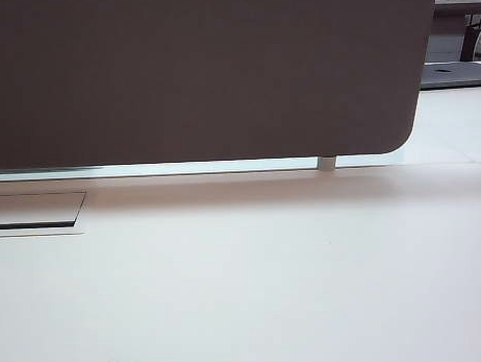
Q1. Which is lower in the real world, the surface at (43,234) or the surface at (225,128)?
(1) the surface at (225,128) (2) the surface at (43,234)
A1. 2

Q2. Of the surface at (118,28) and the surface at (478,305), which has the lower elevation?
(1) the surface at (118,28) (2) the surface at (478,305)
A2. 2

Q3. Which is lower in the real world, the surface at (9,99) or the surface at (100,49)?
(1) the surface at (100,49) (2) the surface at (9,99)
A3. 2

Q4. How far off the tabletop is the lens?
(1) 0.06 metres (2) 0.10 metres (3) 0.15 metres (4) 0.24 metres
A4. 4

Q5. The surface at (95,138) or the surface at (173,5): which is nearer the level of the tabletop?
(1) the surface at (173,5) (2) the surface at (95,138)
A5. 2

